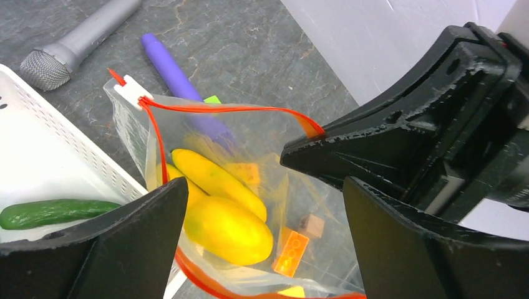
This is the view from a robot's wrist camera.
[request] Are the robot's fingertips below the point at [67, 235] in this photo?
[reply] No
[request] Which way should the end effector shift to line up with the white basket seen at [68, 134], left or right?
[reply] left
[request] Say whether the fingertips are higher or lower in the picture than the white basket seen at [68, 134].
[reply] Lower
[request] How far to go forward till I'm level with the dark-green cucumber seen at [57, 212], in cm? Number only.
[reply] 5.4
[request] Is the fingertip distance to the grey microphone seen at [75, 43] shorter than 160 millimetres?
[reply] No
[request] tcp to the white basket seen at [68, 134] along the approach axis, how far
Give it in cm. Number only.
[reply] 12.0
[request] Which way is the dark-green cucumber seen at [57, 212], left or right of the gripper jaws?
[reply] left
